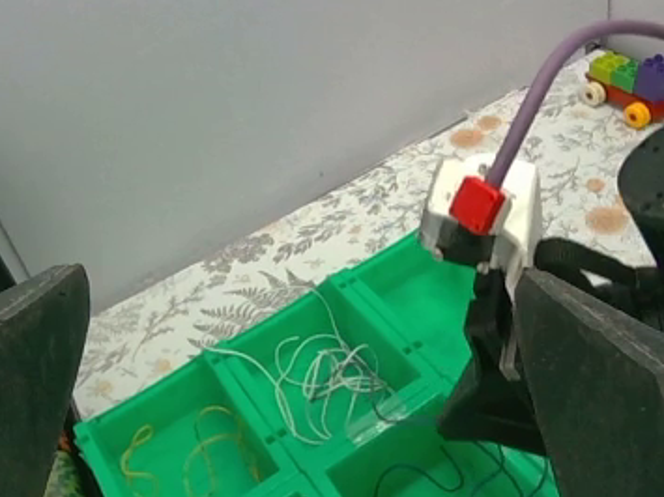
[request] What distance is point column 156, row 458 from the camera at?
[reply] Around 60.7 cm.
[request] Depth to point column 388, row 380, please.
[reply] Around 61.3 cm.
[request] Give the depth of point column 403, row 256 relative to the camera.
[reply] Around 69.7 cm.
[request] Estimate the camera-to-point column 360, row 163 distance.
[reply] Around 87.0 cm.
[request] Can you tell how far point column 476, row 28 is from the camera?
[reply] Around 85.9 cm.
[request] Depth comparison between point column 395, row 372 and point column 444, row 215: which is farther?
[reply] Point column 395, row 372.
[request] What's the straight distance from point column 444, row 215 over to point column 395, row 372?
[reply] Around 30.3 cm.
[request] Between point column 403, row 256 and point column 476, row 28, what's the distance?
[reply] Around 33.0 cm.
